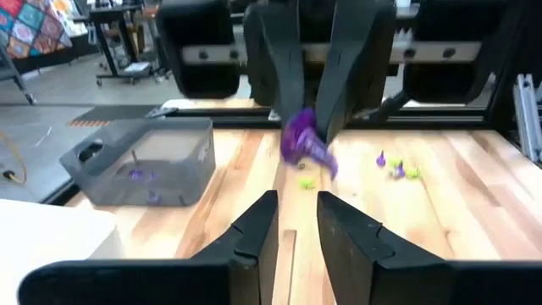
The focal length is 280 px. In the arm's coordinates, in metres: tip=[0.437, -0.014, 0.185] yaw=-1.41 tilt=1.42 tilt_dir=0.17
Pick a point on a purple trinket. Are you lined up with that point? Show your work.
Purple trinket: at (302, 146)
Where the gripper would land if it went straight down: (298, 202)
Gap right in the picture ~ 0.002 m
Gap up in the picture ~ -0.002 m
Picture right, in the arm's axes = (cos(yaw), sin(yaw)) = (cos(-1.41), sin(-1.41)) = (0.160, -0.987)
Picture up, in the arm's axes = (-sin(yaw), cos(yaw)) = (0.987, 0.160)
Move = gap right * picture right + gap up * picture up = 0.002 * (0.160, -0.987) + (-0.002) * (0.987, 0.160) = (-0.002, -0.002) m
Goal = tip + move = (0.437, -0.014) + (-0.002, -0.002) = (0.435, -0.016) m
Distance to move = sqrt((-0.002)**2 + (-0.002)**2) = 0.003 m
Lined up (within 0.02 m)? 0.003 < 0.02, so yes
